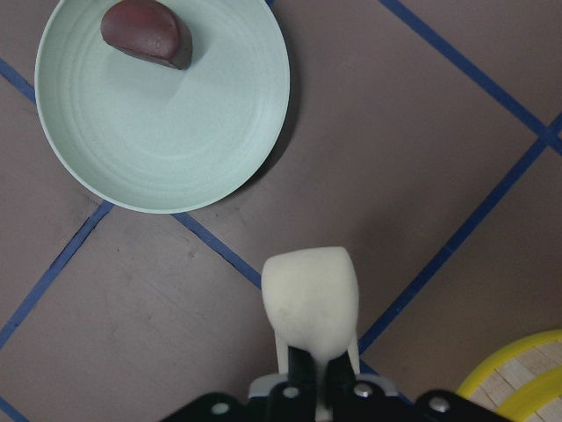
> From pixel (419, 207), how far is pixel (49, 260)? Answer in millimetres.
318
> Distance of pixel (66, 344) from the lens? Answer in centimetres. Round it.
36
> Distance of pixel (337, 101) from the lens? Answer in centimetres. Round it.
33
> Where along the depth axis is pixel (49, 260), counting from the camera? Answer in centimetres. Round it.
35
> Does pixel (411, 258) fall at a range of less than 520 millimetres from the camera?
Yes
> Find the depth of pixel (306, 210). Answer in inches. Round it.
13
